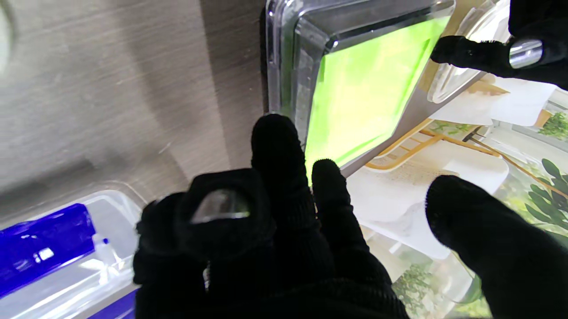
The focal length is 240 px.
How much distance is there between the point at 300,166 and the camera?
0.274ft

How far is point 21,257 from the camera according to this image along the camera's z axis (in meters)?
0.107

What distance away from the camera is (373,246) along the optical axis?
0.373 m

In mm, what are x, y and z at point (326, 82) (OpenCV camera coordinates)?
(21, -43, 137)

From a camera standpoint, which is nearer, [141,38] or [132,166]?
[141,38]

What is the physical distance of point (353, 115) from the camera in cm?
18.2

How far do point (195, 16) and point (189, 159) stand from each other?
0.324 feet

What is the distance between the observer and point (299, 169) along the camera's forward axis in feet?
0.272

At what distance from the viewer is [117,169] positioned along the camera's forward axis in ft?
0.485

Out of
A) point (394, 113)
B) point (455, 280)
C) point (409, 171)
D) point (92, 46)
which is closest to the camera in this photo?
point (92, 46)

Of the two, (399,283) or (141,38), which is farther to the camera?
(399,283)

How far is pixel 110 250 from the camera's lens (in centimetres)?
11.8

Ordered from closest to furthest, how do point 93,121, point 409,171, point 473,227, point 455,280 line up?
1. point 473,227
2. point 93,121
3. point 455,280
4. point 409,171

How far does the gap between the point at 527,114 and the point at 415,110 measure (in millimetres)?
290

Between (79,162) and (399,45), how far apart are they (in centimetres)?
20.3

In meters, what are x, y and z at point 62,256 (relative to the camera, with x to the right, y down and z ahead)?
(-0.106, 0.046, 0.111)

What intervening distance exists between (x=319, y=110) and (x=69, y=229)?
14.6 centimetres

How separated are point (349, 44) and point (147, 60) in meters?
0.103

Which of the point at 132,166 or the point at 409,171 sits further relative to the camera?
the point at 409,171

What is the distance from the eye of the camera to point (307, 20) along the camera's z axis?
0.391 feet

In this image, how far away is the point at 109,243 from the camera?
0.401ft

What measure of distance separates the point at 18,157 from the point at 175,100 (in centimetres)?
7.5

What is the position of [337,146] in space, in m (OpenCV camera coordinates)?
(0.039, -0.009, 0.200)
